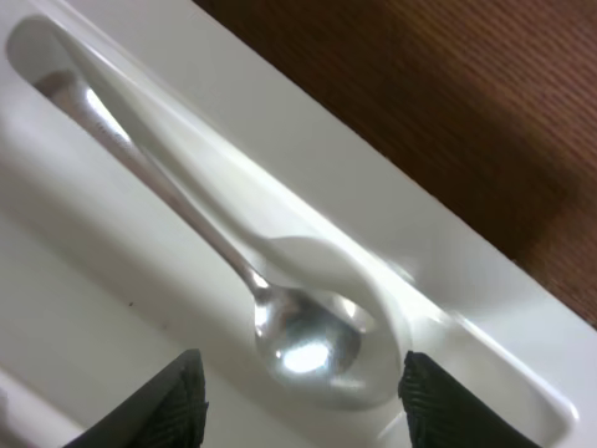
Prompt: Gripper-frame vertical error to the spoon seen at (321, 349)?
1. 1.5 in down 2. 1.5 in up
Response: 1.

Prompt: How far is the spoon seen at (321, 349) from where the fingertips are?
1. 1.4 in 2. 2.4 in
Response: 2.

